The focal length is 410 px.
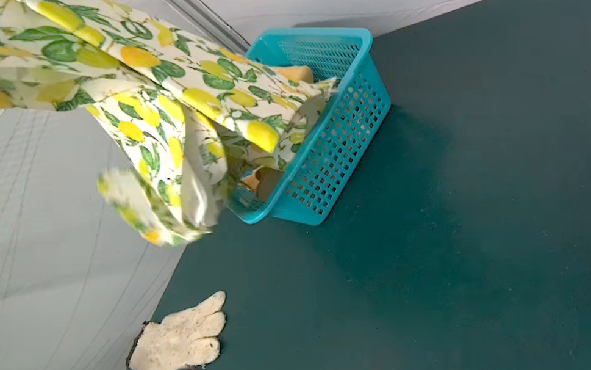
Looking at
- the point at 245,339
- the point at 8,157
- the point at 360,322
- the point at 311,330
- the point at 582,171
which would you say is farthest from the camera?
the point at 8,157

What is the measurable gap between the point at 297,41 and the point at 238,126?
1.198 ft

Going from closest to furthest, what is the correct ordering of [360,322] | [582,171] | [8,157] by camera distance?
[582,171] < [360,322] < [8,157]

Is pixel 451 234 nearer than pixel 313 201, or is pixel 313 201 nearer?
pixel 451 234

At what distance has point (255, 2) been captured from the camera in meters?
0.785

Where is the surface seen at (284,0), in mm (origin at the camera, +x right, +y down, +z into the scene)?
(-14, -309, 742)

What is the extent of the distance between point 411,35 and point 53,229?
62.6 cm

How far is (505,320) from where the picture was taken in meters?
0.323

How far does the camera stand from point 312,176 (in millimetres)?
515

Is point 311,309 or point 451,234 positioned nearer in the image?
point 451,234

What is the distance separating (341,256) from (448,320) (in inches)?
6.73

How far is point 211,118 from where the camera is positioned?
0.347m

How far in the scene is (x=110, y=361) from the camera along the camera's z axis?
2.632 ft

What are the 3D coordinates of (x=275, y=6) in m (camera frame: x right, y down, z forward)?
(-0.031, -0.307, 0.767)

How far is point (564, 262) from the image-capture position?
30.2 centimetres

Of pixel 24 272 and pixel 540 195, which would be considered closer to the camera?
pixel 540 195

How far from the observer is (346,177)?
553 millimetres

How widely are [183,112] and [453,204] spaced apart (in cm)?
26.9

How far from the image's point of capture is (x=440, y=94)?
50.2cm

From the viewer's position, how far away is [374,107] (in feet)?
1.769

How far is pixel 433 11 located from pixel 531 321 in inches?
18.44

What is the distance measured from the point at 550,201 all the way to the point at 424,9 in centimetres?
38.8

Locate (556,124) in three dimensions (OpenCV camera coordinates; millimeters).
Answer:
(258, -56, 358)
